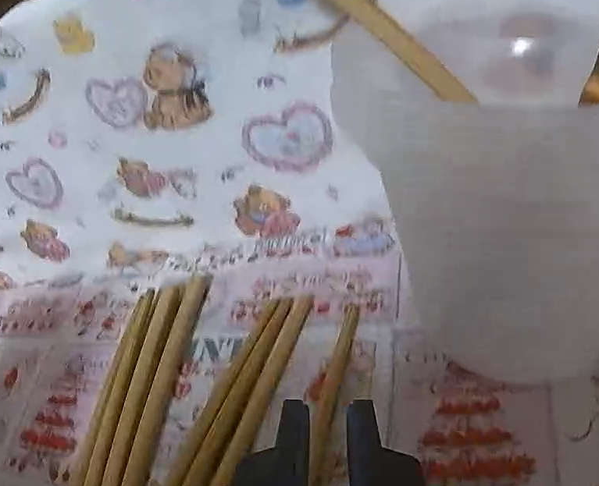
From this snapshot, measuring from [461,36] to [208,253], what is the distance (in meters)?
0.155

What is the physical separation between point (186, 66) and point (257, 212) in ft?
0.255

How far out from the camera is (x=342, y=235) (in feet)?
0.712

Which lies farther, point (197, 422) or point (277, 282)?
point (277, 282)

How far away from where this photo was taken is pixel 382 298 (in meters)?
0.184

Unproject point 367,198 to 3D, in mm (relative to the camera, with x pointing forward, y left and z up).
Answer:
(210, -30, 20)

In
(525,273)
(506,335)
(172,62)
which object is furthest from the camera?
(172,62)

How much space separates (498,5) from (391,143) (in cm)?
8.9

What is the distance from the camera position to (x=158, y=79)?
0.574ft

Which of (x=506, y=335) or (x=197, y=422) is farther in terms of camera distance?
(x=197, y=422)

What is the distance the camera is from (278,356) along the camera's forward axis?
177mm

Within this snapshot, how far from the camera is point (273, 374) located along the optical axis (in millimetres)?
171

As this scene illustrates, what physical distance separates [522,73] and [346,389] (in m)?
0.125

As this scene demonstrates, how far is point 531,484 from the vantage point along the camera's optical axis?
0.379 ft

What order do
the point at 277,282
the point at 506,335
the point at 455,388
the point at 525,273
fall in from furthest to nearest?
the point at 277,282
the point at 455,388
the point at 506,335
the point at 525,273

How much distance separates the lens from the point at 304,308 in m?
0.192

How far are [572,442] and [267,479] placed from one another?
0.097 m

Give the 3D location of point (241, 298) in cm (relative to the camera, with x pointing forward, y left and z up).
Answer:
(20.8, 2.5, -2.4)

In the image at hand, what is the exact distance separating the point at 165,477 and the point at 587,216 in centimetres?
15.7

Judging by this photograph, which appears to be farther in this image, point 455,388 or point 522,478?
point 455,388

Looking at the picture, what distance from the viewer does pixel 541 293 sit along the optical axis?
10.5 cm

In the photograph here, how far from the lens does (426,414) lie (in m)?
0.144

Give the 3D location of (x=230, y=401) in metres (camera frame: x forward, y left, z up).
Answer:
(0.167, 0.026, -0.057)
